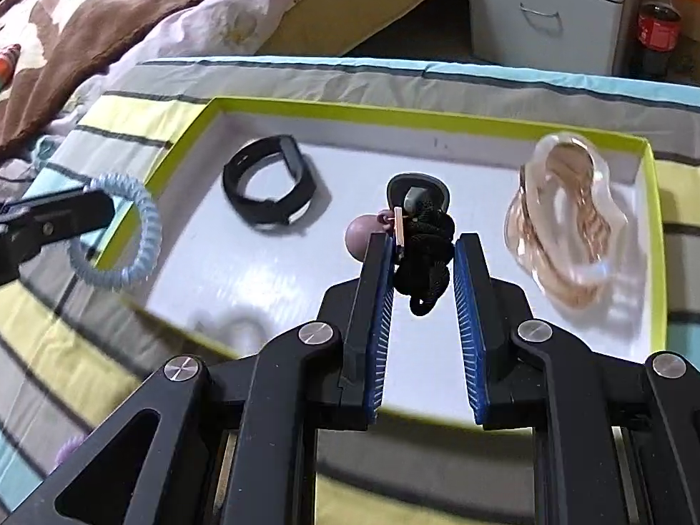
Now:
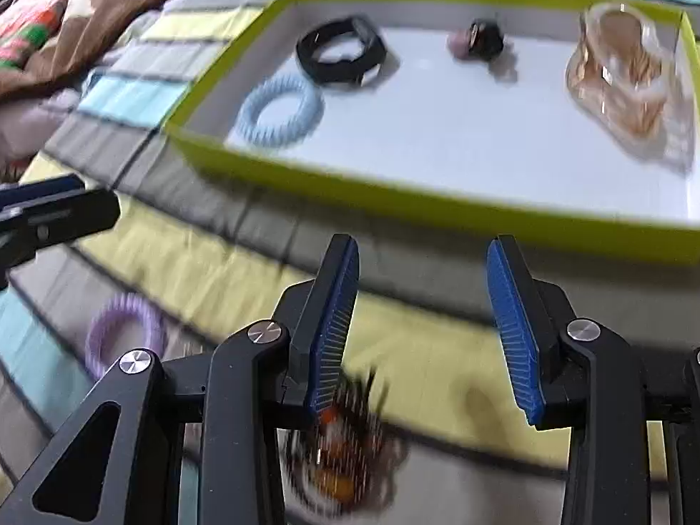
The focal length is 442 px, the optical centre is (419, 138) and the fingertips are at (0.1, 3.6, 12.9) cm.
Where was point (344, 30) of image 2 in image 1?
[274, 150]
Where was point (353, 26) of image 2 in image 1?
[282, 149]
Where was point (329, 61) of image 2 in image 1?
[254, 199]
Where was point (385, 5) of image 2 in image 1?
[318, 123]
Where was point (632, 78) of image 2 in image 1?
[579, 225]
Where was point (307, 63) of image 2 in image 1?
[233, 195]
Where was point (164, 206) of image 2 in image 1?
[105, 345]
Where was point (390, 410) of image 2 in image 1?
out of view
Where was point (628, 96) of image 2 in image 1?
[567, 278]
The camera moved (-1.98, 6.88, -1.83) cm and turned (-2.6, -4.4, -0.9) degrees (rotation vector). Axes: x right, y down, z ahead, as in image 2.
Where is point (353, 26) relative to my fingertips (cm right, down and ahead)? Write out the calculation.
Match in image 1: (282, 149)
Lens distortion: small
With the camera's turn undone = (282, 149) rotated by (2.6, 4.4, 0.9) degrees = (318, 127)
Shift in y = 127 − 26 = 101 px
Pixels from centre = 127 − 138 = -11 px
Depth = (focal length × move down − pixels from centre × move ahead) ÷ shift = (442 × 6.88 − (-11) × (-1.83)) ÷ 101 = (3040.96 − 20.13) ÷ 101 = 3020.83 ÷ 101 = 29.9 cm
Right of the camera ≈ -4.6 cm
Down from the camera ≈ -7.8 cm
From the fingertips = (right, down, depth) − fingertips = (-4.6, -7.8, 29.9) − (0.1, 3.6, 12.9) = (-4.7, -11.4, 17.0) cm
Between the fingers? no
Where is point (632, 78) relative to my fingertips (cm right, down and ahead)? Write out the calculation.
Match in image 1: (579, 225)
Lens distortion: too large to triangulate
Estimated depth ≈ 18.5 cm
Right of the camera ≈ 9.8 cm
Down from the camera ≈ -2.8 cm
From the fingertips = (right, down, depth) − fingertips = (9.8, -2.8, 18.5) − (0.1, 3.6, 12.9) = (9.7, -6.4, 5.6) cm
Between the fingers? no
